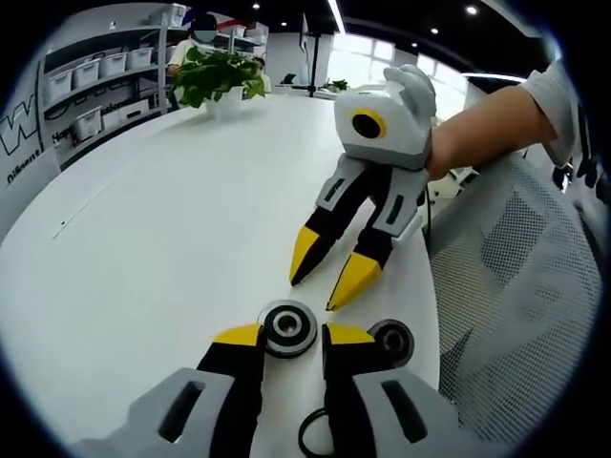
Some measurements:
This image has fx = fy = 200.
Query: From where the camera is, is pixel (416, 157) the more distant one compared to pixel (200, 242)? Reply YES or NO.
Result: NO
Query: Pixel (242, 174) — depth, in mm? Digits only.
Result: 310
Query: Guess how far pixel (280, 343) is from the lens. Use mm. Digits only.
Result: 119
Query: For this photo, is pixel (190, 153) or pixel (383, 137) closer to the camera?
Result: pixel (383, 137)
Query: Is pixel (260, 156) out past 500 mm from the camera? Reply YES or NO.
Result: NO
